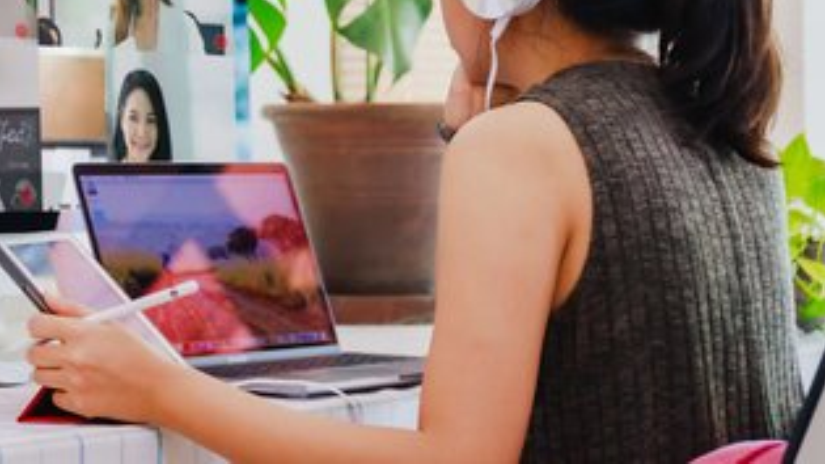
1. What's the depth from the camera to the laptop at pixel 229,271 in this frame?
Roughly 2.56 m.
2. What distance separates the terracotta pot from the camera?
Roughly 3.21 m.
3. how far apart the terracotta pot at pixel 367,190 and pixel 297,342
Somewhere around 0.64 m.
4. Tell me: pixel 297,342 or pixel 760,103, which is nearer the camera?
Pixel 760,103 is closer.
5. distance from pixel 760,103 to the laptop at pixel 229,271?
Around 0.54 m, point to point.
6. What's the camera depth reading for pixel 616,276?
I'd estimate 2.16 m.
